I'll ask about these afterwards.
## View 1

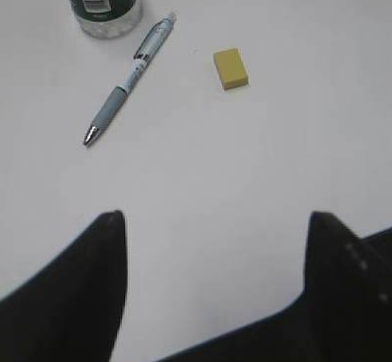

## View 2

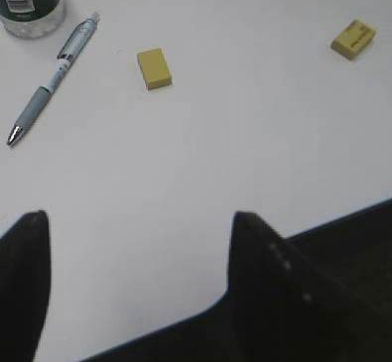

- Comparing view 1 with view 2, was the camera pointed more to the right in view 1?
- no
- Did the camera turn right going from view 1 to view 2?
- yes
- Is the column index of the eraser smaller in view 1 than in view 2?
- no
